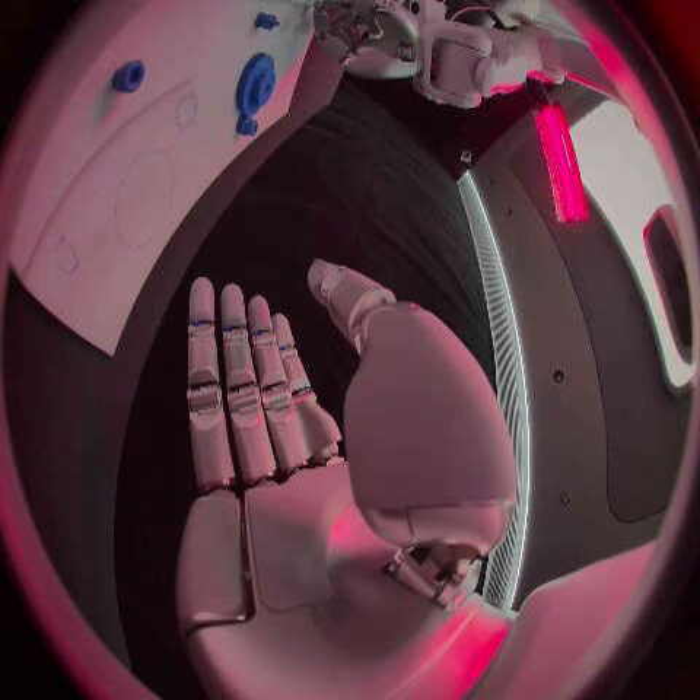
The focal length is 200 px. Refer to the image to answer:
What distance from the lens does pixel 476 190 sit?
2.03m
